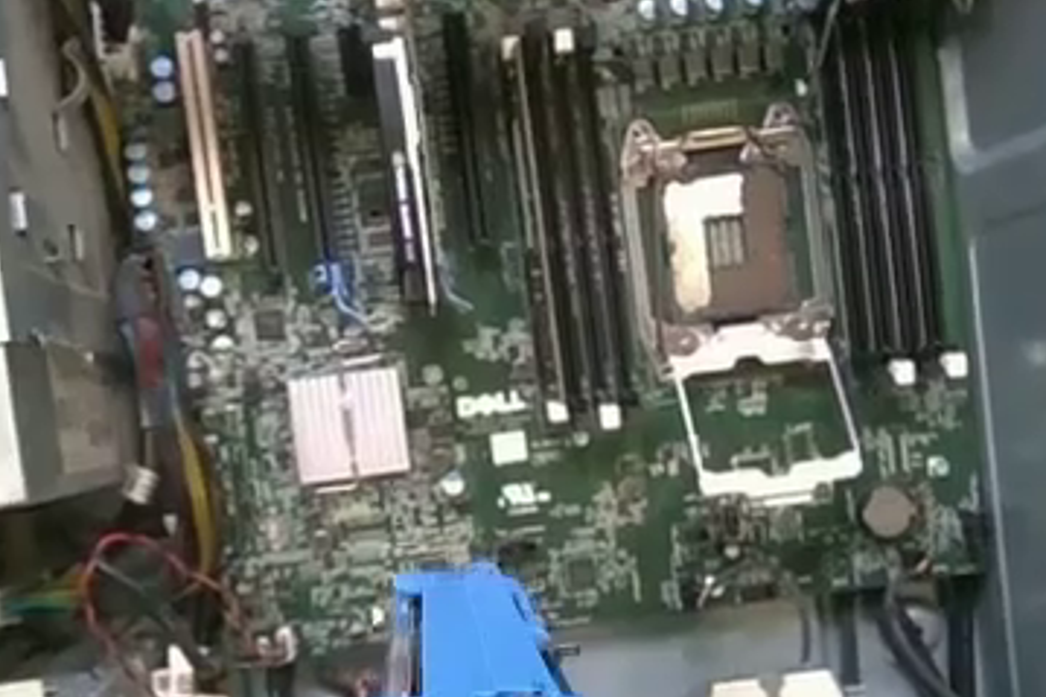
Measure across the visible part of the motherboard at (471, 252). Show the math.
Real size ≈ 30.9 cm
Edges: (174, 298), (943, 180)
Size in pixels = sqrt((943 - 174)^2 + (298 - 180)^2) = 778 px
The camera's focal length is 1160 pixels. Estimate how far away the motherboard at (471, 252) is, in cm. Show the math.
Depth = focal length * real size / size in pixels = 1160 * 30.9 / 778 = 46.1 cm
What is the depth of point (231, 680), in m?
0.482
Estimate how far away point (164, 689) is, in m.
0.414
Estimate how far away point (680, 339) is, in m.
0.453
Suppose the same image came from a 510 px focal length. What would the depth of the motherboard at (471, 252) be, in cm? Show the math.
Depth = focal length * real size / size in pixels = 510 * 30.9 / 778 = 20.3 cm
